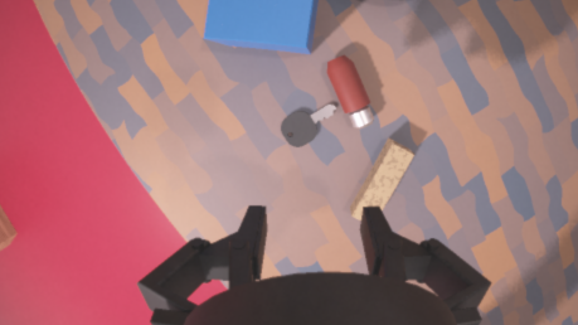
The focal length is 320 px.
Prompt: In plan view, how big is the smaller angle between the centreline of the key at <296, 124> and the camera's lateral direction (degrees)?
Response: 33°.

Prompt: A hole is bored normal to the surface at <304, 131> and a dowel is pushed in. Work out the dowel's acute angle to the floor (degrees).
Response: 90°.

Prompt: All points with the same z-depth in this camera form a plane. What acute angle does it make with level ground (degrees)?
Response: 16°.

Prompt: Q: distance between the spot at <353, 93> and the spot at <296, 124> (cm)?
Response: 5 centimetres.

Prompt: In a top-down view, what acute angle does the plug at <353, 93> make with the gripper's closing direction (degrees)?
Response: 65°.

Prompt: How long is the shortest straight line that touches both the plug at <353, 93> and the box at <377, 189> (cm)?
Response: 2 centimetres.

